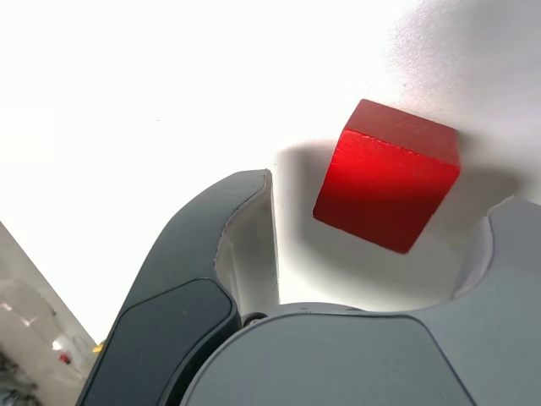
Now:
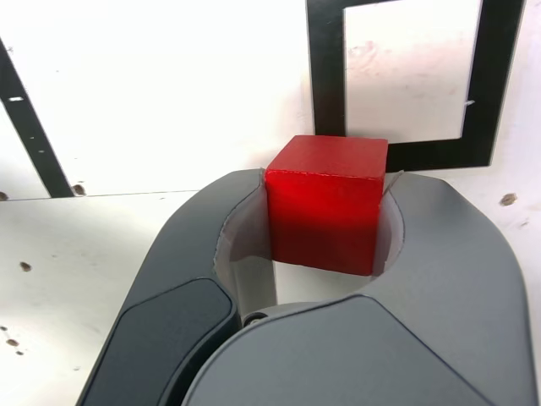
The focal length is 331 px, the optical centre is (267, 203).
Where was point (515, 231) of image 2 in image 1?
out of view
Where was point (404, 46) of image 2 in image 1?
out of view
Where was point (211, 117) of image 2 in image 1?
out of view
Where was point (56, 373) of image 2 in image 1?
out of view
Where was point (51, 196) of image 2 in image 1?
out of view
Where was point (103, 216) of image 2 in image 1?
out of view
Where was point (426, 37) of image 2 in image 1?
out of view
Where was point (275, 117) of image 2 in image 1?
out of view
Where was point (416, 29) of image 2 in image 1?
out of view
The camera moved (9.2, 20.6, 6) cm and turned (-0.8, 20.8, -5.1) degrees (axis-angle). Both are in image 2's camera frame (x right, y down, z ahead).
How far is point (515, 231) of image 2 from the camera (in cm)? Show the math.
Same point in image 1: out of view, so can't triangulate
Depth by eye ≈ 20.5 cm
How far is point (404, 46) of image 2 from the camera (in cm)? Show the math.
Same point in image 1: out of view, so can't triangulate
Depth by eye ≈ 16.3 cm
